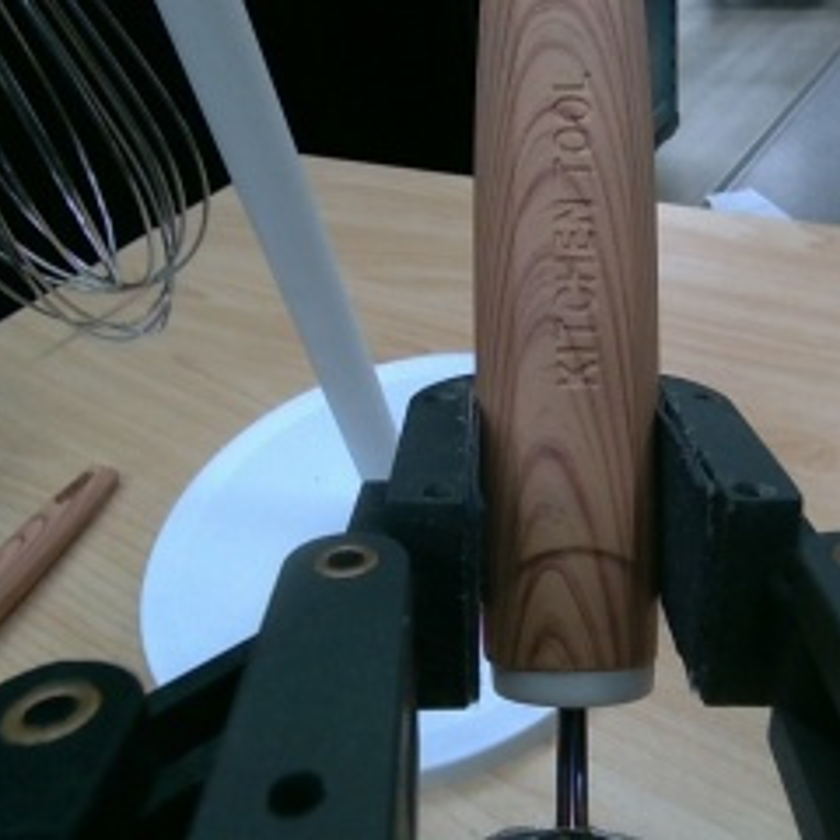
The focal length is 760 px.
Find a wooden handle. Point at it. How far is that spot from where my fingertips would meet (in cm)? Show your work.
Where the fingertips would meet: at (579, 463), depth ~ 11.2 cm
Wooden handle: at (565, 138), depth ~ 9.4 cm
Ahead = object depth - fingertip depth = 9.4 - 11.2 = -1.8 cm
Right of the fingertips ~ -0.3 cm
Down from the fingertips ~ -4.1 cm
Distance = sqrt(ahead**2 + right**2 + down**2) = sqrt((-1.8)**2 + (-0.3)**2 + (-4.1)**2) = 4.5 cm
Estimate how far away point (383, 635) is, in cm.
6.1
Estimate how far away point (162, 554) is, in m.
0.307
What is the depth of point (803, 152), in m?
2.011
